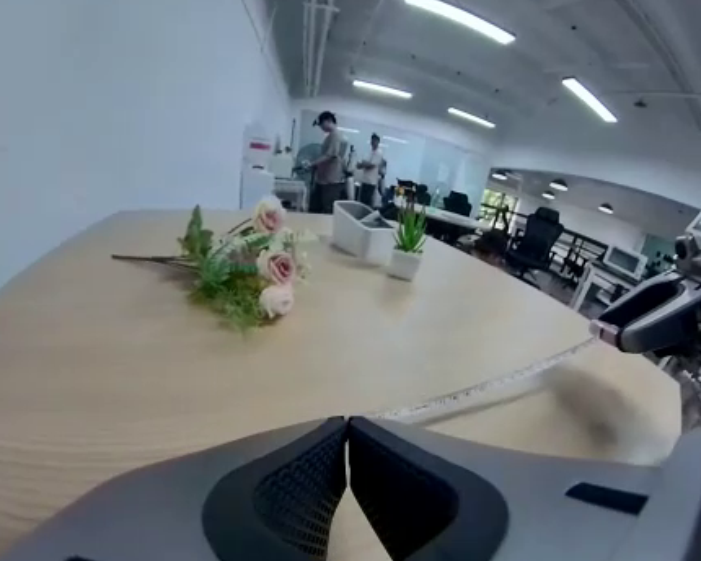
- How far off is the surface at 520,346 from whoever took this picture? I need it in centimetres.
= 26.9
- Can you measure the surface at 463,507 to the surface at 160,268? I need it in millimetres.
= 401
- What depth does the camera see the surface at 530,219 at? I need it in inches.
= 111.7
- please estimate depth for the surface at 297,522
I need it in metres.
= 0.056
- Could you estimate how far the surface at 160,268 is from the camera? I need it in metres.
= 0.300
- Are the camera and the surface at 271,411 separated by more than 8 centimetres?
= Yes
